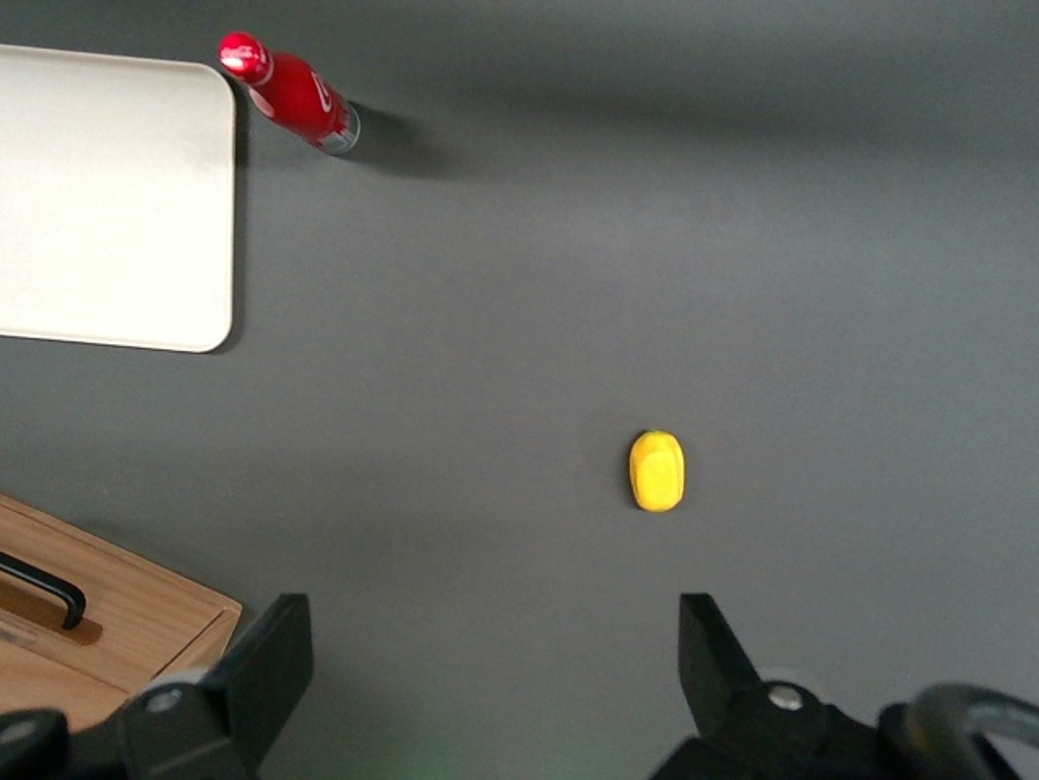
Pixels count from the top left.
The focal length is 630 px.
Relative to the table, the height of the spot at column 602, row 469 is zero centimetres.
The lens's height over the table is sixty-one centimetres.
